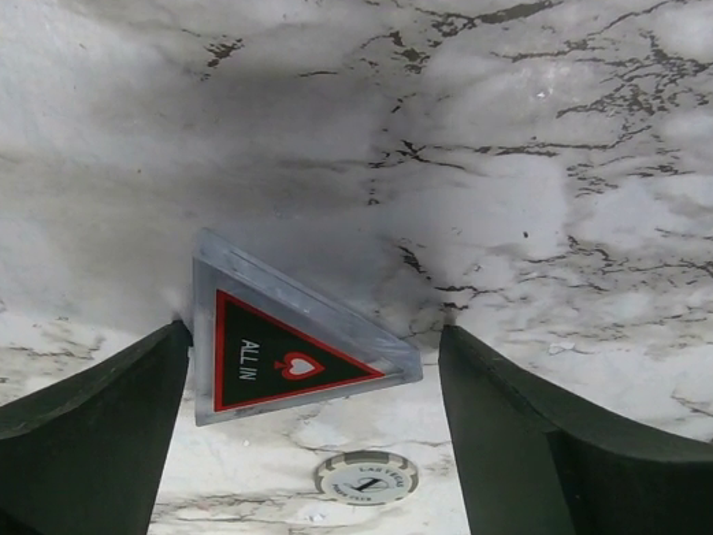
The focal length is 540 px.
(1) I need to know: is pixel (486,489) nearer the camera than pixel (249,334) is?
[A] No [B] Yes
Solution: B
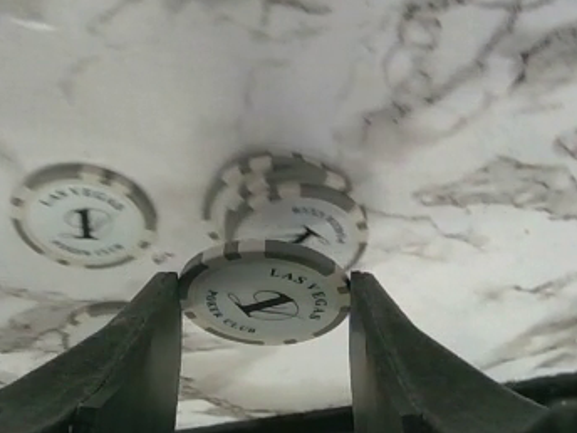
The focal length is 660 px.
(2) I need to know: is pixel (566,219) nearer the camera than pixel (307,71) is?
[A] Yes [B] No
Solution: B
